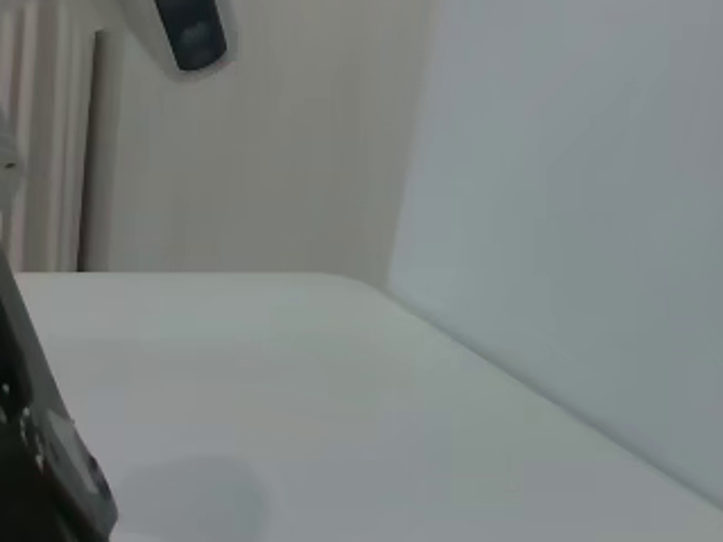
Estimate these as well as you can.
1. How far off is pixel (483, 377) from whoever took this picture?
731 millimeters.
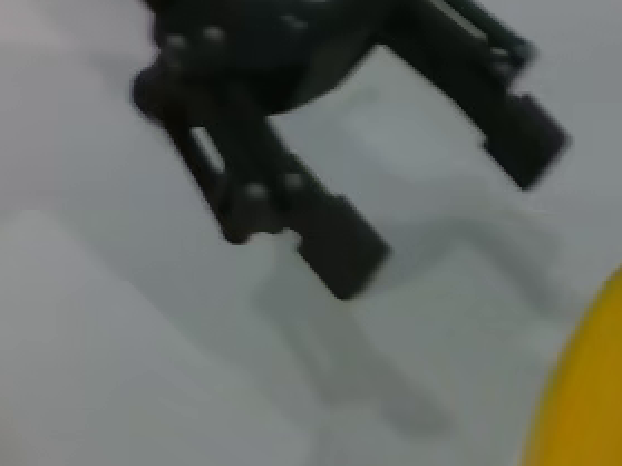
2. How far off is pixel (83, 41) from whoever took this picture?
549 millimeters.
